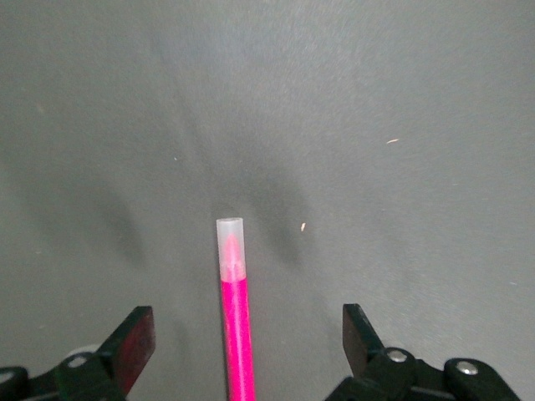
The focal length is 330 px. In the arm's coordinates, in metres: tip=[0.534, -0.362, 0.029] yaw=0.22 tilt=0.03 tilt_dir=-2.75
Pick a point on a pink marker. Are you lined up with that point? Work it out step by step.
Pink marker: pixel (238, 346)
Where the gripper would land: (255, 297)
Offset right in the image ≈ -0.010 m
Offset up in the image ≈ -0.025 m
Image right, in the arm's axes = (cos(yaw), sin(yaw)) = (cos(0.22), sin(0.22)) = (0.976, 0.218)
Image up, in the arm's axes = (-sin(yaw), cos(yaw)) = (-0.218, 0.976)
Move = offset right × image right + offset up × image up = -0.010 × (0.976, 0.218) + (-0.025) × (-0.218, 0.976) = (-0.004, -0.027) m
New position = tip + move = (0.534, -0.362) + (-0.004, -0.027) = (0.530, -0.389) m
Distance to move = √((-0.004)² + (-0.027)²) = 0.027 m
Lined up (within 0.02 m)? 0.027 ≥ 0.02, so no
